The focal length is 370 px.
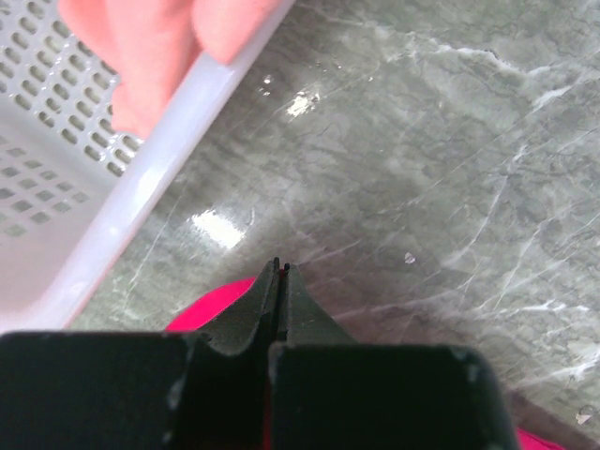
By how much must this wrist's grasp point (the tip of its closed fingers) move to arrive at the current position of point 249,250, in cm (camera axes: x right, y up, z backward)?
(-2.5, 0.3, -8.4)

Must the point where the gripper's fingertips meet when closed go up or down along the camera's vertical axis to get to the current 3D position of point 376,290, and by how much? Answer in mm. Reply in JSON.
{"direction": "down", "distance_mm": 23}

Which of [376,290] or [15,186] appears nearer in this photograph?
[15,186]

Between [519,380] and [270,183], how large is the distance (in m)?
0.22

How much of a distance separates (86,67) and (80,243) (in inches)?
5.15

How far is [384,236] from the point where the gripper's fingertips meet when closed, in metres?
0.10

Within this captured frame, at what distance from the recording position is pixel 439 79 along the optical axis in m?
0.20

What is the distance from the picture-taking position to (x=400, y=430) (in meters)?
0.03

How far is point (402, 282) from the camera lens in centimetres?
23.5

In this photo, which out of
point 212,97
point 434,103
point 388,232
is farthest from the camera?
point 388,232

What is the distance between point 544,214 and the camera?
0.725 ft

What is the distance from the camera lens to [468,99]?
206mm

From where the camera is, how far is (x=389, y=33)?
19.8 cm

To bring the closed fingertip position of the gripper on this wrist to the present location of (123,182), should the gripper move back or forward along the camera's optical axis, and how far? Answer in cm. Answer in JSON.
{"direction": "back", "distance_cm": 3.3}

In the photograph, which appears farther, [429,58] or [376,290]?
[376,290]

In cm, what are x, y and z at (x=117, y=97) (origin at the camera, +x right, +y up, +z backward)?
(-9.2, 6.6, -18.4)

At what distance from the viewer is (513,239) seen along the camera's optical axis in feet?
0.74

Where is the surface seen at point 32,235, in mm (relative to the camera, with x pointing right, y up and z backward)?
(-125, -4, -171)

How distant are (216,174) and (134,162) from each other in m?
0.11

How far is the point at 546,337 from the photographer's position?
9.53 inches

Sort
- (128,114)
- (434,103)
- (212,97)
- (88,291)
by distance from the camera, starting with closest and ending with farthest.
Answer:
(212,97), (88,291), (128,114), (434,103)

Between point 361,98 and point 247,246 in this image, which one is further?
point 247,246

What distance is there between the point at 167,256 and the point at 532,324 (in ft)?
0.80

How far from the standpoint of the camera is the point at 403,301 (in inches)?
9.40

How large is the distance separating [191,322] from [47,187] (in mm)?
107

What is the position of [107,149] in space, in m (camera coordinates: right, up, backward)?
(-0.112, 0.046, -0.214)

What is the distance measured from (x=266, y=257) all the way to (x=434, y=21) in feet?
0.54
